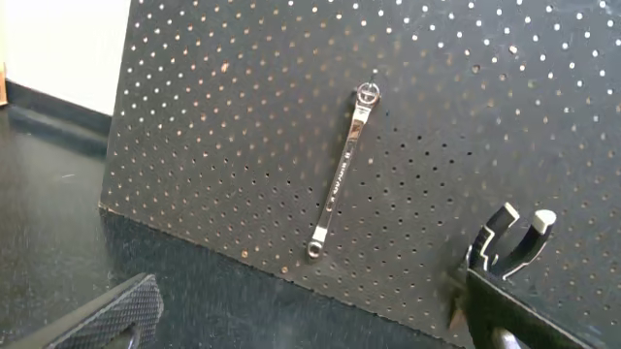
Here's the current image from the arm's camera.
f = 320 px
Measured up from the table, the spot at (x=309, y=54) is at 0.25 meters.
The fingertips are 0.20 meters off the table.
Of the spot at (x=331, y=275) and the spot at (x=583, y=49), the spot at (x=331, y=275) is lower.
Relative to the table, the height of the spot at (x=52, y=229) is 0.00 meters.
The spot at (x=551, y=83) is 0.29 meters above the table.
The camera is 0.27 meters above the table.
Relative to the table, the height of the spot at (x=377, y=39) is 0.28 meters.
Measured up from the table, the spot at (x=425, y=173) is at 0.17 meters.
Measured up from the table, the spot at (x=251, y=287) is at 0.00 meters.
